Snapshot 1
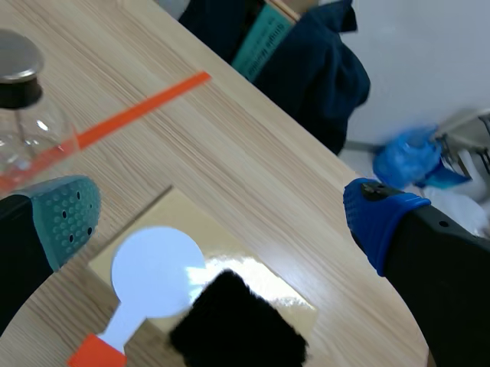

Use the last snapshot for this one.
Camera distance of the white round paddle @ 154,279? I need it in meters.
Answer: 0.224
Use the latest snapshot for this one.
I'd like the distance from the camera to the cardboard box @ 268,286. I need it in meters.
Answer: 0.258
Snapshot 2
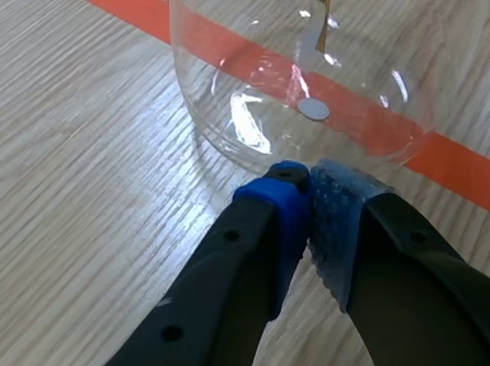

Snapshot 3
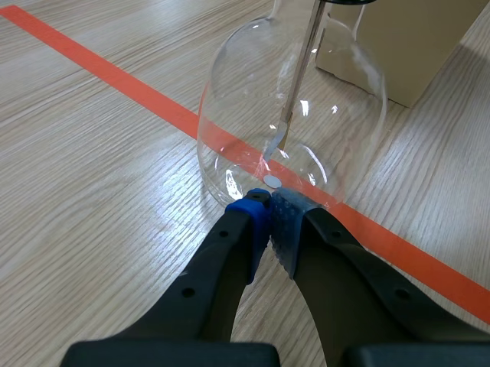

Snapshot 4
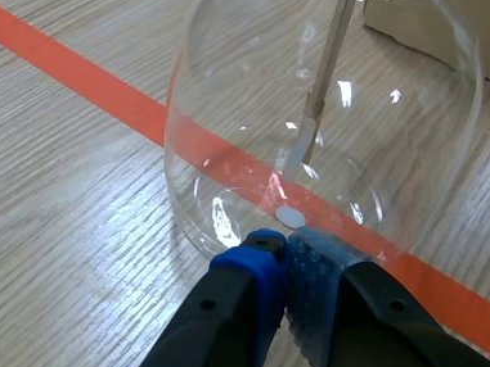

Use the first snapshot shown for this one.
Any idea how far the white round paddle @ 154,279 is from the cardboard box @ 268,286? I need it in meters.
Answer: 0.096
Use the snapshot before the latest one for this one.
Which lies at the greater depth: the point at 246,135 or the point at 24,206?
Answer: point at 246,135
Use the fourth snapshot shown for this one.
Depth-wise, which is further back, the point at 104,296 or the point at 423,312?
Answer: point at 104,296
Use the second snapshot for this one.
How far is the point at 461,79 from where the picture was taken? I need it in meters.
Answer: 0.193
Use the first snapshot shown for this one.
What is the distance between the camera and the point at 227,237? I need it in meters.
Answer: 0.265
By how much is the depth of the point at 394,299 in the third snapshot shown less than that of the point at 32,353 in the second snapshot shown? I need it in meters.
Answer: 0.082
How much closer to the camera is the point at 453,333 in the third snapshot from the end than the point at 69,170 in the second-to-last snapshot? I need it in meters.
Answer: 0.096
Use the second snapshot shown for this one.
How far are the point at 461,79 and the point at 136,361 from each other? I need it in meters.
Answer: 0.169
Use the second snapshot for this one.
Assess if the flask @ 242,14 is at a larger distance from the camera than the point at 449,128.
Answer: Yes.
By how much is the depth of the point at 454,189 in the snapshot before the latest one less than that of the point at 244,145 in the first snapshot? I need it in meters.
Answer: 0.263
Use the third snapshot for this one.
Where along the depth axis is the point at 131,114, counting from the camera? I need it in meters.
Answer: 0.219
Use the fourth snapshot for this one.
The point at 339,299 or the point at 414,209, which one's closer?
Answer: point at 339,299
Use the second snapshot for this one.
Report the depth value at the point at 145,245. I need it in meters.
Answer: 0.162
